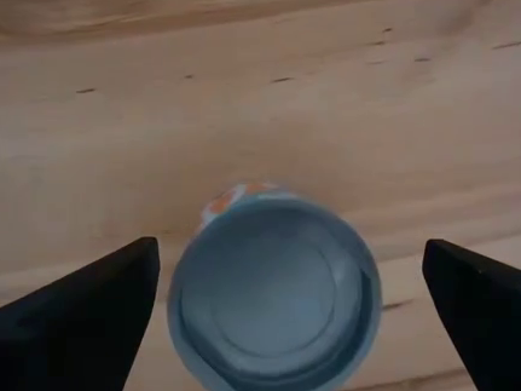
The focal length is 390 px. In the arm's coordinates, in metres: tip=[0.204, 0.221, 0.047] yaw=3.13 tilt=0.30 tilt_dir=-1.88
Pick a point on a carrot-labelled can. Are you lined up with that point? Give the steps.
Carrot-labelled can: at (272, 299)
Spot straight below the gripper: (291, 250)
Gap right in the picture ≈ -0.005 m
Gap up in the picture ≈ -0.015 m
Picture right, in the arm's axes = (cos(yaw), sin(yaw)) = (cos(3.13), sin(3.13)) = (-1.000, 0.012)
Picture up, in the arm's axes = (-sin(yaw), cos(yaw)) = (-0.012, -1.000)
Move = gap right × picture right + gap up × picture up = -0.005 × (-1.000, 0.012) + (-0.015) × (-0.012, -1.000) = (0.005, 0.015) m
Goal = tip + move = (0.204, 0.221) + (0.005, 0.015) = (0.209, 0.236) m
Length of the move = √(0.005² + 0.015²) = 0.016 m
Lined up (within 0.02 m)? 0.016 < 0.02, so yes
